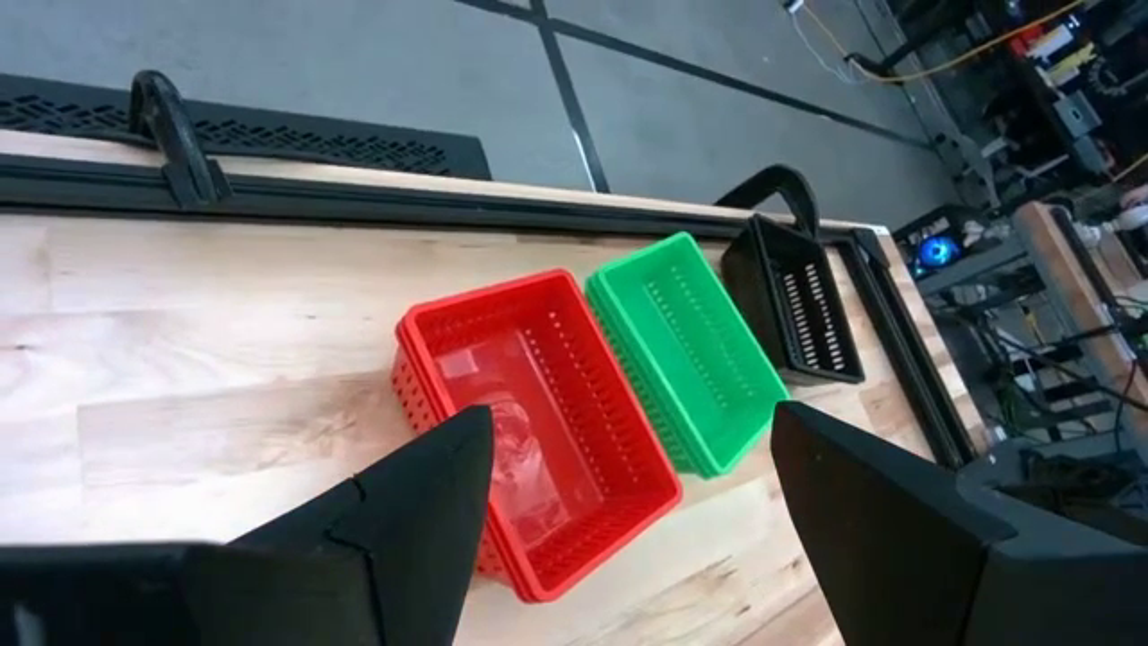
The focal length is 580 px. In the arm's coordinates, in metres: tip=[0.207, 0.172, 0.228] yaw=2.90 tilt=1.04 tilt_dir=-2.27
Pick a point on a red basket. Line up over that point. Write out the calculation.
Red basket: pixel (537, 422)
Going straight down, the gripper lands at: (307, 576)
Gap right in the image: about 0.114 m
Gap up in the image: about 0.099 m
Image right, in the arm's axes = (cos(yaw), sin(yaw)) = (cos(2.90), sin(2.90)) = (-0.971, 0.239)
Image up, in the arm's axes = (-sin(yaw), cos(yaw)) = (-0.239, -0.971)
Move = gap right * image right + gap up * image up = 0.114 * (-0.971, 0.239) + 0.099 * (-0.239, -0.971) = (-0.134, -0.069) m
New position = tip + move = (0.207, 0.172) + (-0.134, -0.069) = (0.073, 0.103) m
Distance to move = sqrt((-0.134)^2 + (-0.069)^2) = 0.151 m
Lined up to begin with (within 0.02 m)? 0.151 >= 0.02, so no
